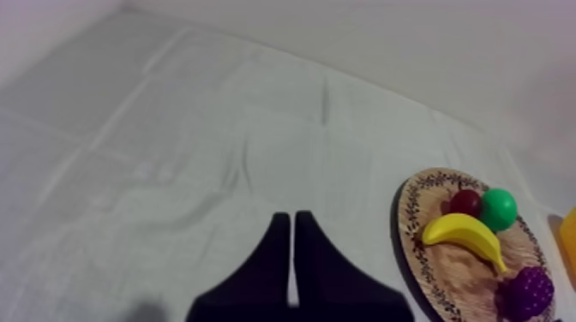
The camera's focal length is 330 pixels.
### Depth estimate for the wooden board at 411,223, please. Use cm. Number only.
39.1

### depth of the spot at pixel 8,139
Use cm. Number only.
31.8

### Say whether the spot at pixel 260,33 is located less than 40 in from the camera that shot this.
Yes

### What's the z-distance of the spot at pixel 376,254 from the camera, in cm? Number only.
35.6

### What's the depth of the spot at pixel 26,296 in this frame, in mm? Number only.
216

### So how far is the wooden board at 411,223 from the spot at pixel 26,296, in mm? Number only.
436

